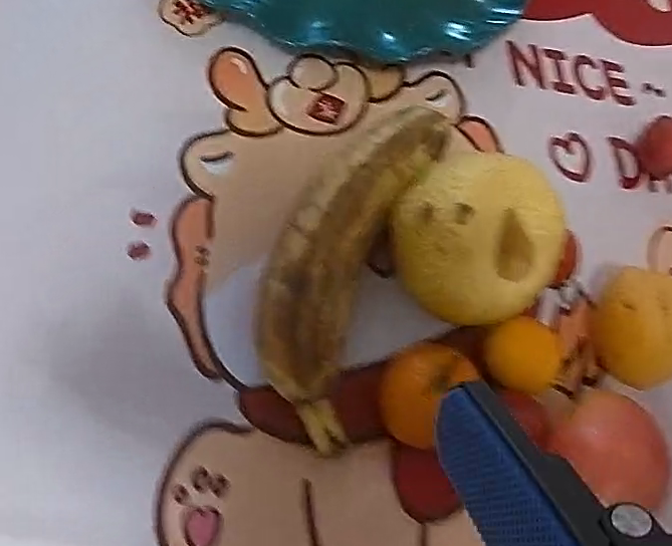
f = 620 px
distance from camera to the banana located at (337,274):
9 inches.
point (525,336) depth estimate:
10 inches.
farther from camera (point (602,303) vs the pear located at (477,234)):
Point (602,303).
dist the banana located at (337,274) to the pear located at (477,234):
2 inches.
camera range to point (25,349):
9 inches.
